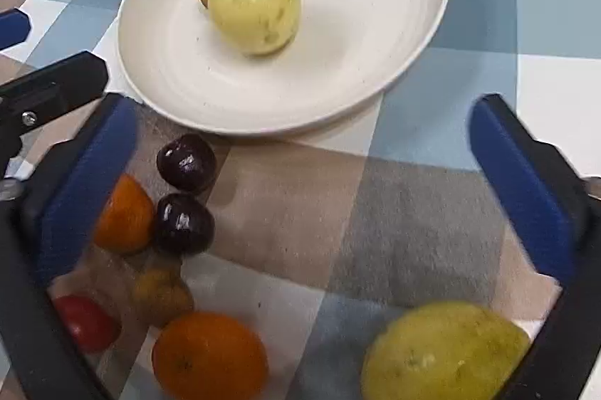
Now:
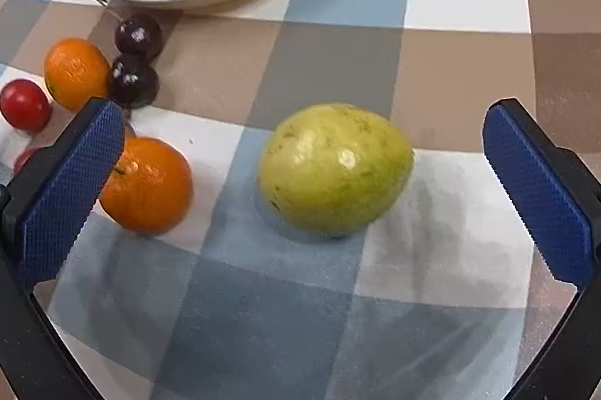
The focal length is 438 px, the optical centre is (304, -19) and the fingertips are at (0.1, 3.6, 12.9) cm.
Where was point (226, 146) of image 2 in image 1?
[304, 312]
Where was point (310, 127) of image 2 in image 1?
[432, 352]
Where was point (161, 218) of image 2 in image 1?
out of view
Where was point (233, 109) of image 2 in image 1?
[312, 269]
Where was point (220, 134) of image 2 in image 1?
[296, 299]
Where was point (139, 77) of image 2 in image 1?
[191, 223]
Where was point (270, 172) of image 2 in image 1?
[381, 393]
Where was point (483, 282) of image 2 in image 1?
out of view
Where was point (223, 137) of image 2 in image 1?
[301, 302]
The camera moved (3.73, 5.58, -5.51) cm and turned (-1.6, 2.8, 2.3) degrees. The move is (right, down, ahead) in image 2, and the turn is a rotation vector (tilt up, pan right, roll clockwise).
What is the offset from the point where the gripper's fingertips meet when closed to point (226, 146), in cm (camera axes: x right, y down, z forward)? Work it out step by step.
In image 1: (304, 312)
Lens distortion: too large to triangulate
Estimated depth ≈ 20.7 cm
Right of the camera ≈ -4.0 cm
Down from the camera ≈ 8.3 cm
From the fingertips = (right, down, depth) - fingertips = (-4.0, 8.3, 20.7) - (0.1, 3.6, 12.9) = (-4.1, 4.7, 7.8) cm
Would closing now pinch that exact spot? no
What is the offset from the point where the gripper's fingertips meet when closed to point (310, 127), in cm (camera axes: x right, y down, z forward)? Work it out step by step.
In image 1: (432, 352)
Lens distortion: too large to triangulate
Estimated depth ≈ 15.2 cm
Right of the camera ≈ 0.2 cm
Down from the camera ≈ 5.3 cm
From the fingertips = (right, down, depth) - fingertips = (0.2, 5.3, 15.2) - (0.1, 3.6, 12.9) = (0.1, 1.7, 2.3) cm
Would closing now pinch that exact spot? no
